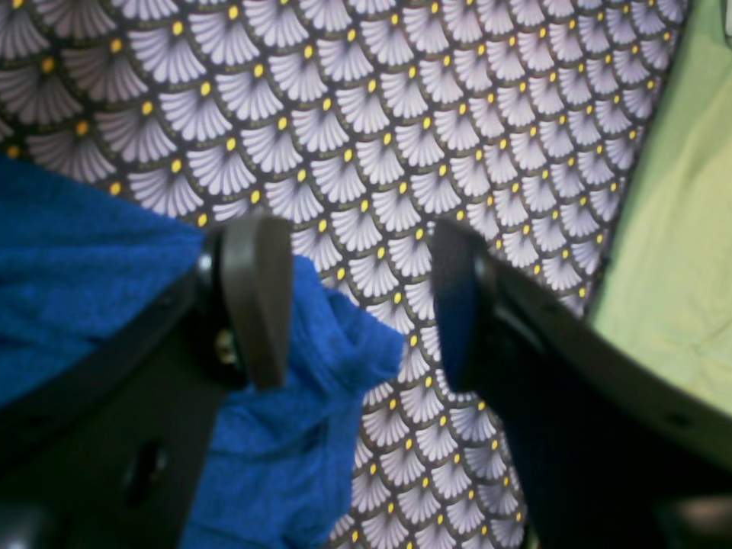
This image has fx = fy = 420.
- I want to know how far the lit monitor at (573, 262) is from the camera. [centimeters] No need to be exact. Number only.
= no lit monitor visible
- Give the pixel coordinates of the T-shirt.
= (8, 290)
